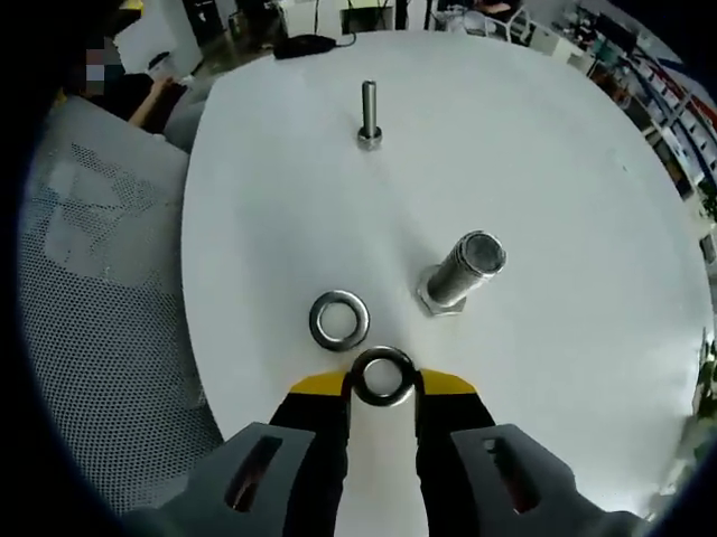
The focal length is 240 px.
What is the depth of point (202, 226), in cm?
15.8
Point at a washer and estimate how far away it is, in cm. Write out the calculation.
Location: (334, 297)
Endpoints: (339, 290), (339, 351)
Apparent span = 351 - 290 = 61 px
True span: about 3.6 cm
Distance = focal length * true span / apparent span = 240 * 3.6 / 61 = 14.2 cm
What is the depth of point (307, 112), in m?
0.198
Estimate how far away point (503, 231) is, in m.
0.153
